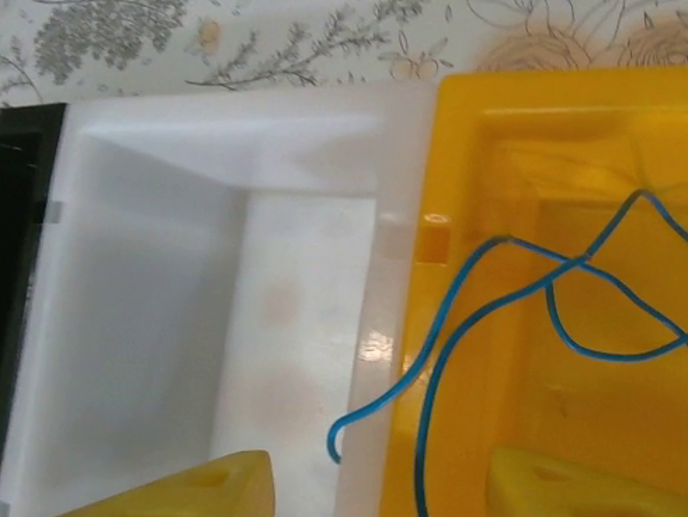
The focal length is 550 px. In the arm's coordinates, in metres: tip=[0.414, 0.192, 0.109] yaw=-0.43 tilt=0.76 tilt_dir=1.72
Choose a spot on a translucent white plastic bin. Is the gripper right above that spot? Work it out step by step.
Translucent white plastic bin: at (223, 264)
Where the gripper would land: (411, 461)
Offset right in the picture ~ -0.112 m
Offset up in the picture ~ 0.059 m
Picture right, in the arm's axes = (cos(yaw), sin(yaw)) = (cos(-0.43), sin(-0.43)) = (0.909, -0.417)
Picture up, in the arm's axes = (-sin(yaw), cos(yaw)) = (0.417, 0.909)
Move = offset right * picture right + offset up * picture up = -0.112 * (0.909, -0.417) + 0.059 * (0.417, 0.909) = (-0.077, 0.100) m
New position = tip + move = (0.414, 0.192) + (-0.077, 0.100) = (0.337, 0.292) m
Length of the move = sqrt((-0.077)**2 + 0.100**2) = 0.126 m
Lined up (within 0.02 m)? 0.126 >= 0.02, so no
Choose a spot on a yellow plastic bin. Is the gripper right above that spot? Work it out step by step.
Yellow plastic bin: at (539, 153)
Where the gripper would land: (411, 461)
Offset right in the picture ~ 0.025 m
Offset up in the picture ~ 0.062 m
Picture right, in the arm's axes = (cos(yaw), sin(yaw)) = (cos(-0.43), sin(-0.43)) = (0.909, -0.417)
Picture up, in the arm's axes = (-sin(yaw), cos(yaw)) = (0.417, 0.909)
Move = offset right * picture right + offset up * picture up = 0.025 * (0.909, -0.417) + 0.062 * (0.417, 0.909) = (0.049, 0.046) m
New position = tip + move = (0.414, 0.192) + (0.049, 0.046) = (0.463, 0.238) m
Length of the move = sqrt(0.049**2 + 0.046**2) = 0.067 m
Lined up (within 0.02 m)? 0.067 >= 0.02, so no
